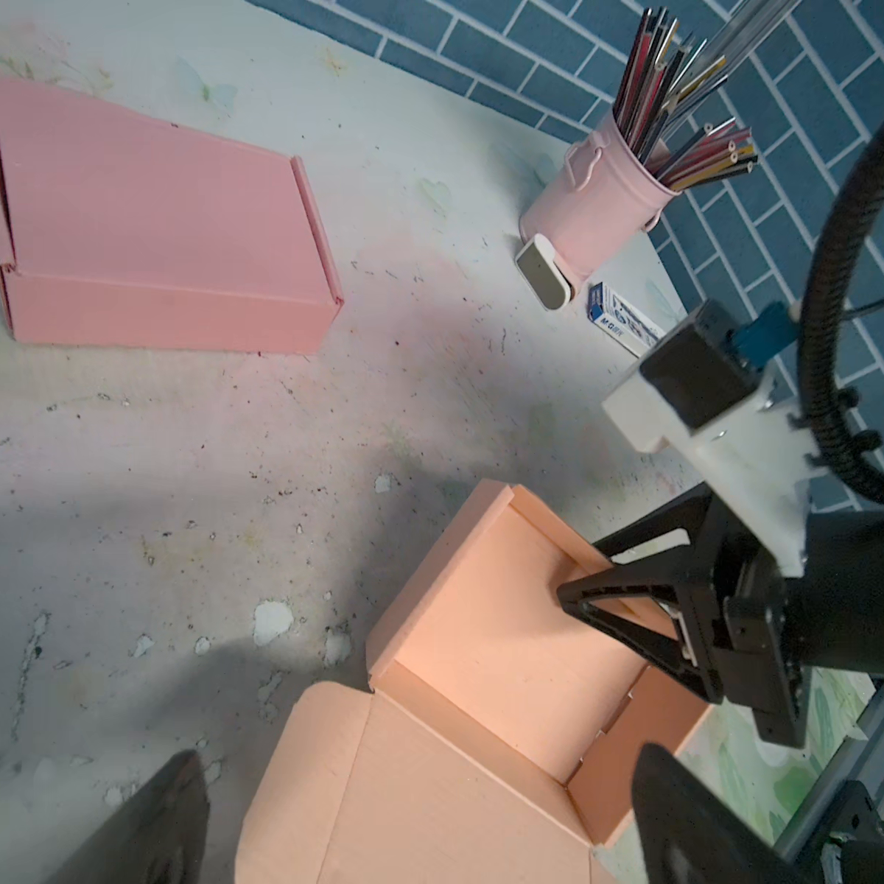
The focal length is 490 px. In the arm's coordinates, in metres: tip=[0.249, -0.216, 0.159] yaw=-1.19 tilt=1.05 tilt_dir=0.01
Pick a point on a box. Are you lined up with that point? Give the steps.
Box: pixel (156, 225)
Going straight down, the gripper lands at: (216, 766)
Offset right in the image ~ -0.074 m
Offset up in the image ~ 0.214 m
Image right, in the arm's axes = (cos(yaw), sin(yaw)) = (cos(-1.19), sin(-1.19)) = (0.372, -0.928)
Image up, in the arm's axes = (-sin(yaw), cos(yaw)) = (0.928, 0.372)
Move = offset right * image right + offset up * image up = -0.074 * (0.372, -0.928) + 0.214 * (0.928, 0.372) = (0.171, 0.148) m
Goal = tip + move = (0.249, -0.216) + (0.171, 0.148) = (0.420, -0.068) m
Distance to move = sqrt(0.171**2 + 0.148**2) = 0.226 m
Lined up (within 0.02 m)? 0.226 >= 0.02, so no
